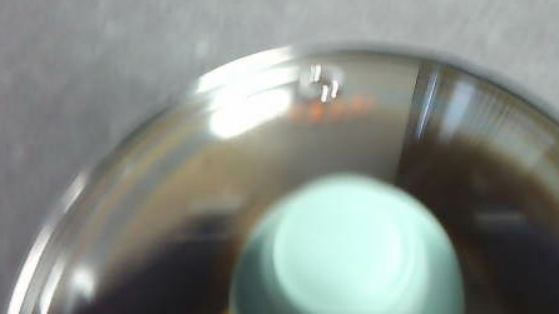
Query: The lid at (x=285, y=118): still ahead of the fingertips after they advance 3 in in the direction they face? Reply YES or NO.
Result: NO
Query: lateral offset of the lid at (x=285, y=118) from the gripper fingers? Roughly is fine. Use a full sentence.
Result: To be in line with the lid at (x=285, y=118), the fingertips should slide 2 cm left.
